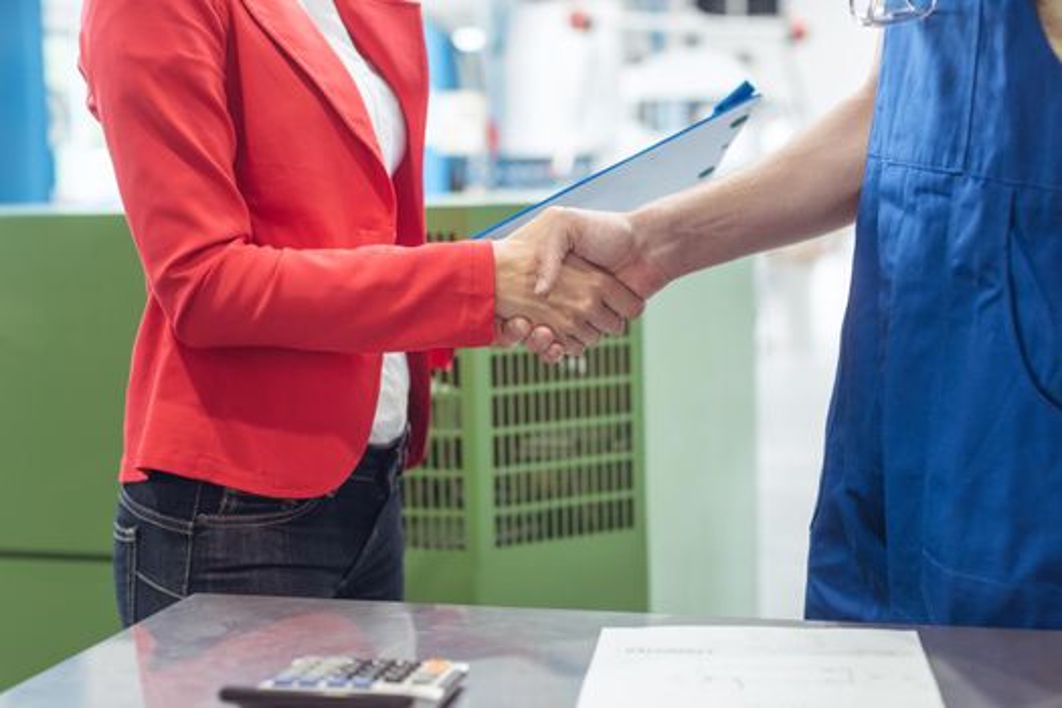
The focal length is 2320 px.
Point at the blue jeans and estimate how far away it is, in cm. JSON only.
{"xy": [259, 541], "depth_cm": 256.8}
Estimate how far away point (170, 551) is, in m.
2.559
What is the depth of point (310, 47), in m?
2.578
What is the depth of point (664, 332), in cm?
366.1
